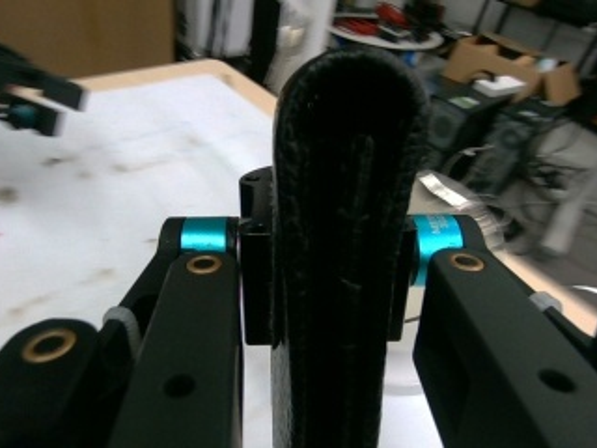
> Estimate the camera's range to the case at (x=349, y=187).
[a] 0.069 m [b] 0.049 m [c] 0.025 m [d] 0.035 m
a
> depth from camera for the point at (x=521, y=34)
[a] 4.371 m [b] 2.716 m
b
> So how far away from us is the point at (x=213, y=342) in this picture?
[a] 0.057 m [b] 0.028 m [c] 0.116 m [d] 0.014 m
a
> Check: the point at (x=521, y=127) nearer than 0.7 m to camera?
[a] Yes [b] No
b
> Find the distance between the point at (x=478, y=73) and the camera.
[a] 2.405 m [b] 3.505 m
a
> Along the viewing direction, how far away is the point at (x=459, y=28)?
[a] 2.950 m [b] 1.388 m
a
